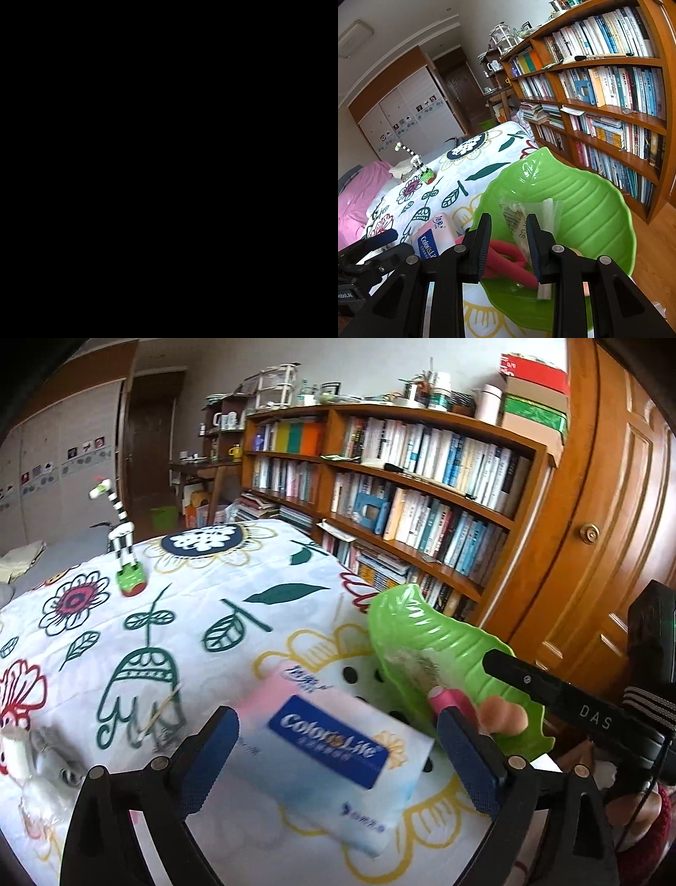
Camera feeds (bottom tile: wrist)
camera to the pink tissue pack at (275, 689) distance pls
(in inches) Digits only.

6.4

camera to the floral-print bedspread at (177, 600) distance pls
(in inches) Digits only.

10.8

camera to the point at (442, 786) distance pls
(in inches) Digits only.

7.0

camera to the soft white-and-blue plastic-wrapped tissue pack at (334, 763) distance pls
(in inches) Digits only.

5.3

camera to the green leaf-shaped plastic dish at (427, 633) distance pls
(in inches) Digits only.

11.8

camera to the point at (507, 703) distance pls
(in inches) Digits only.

8.1

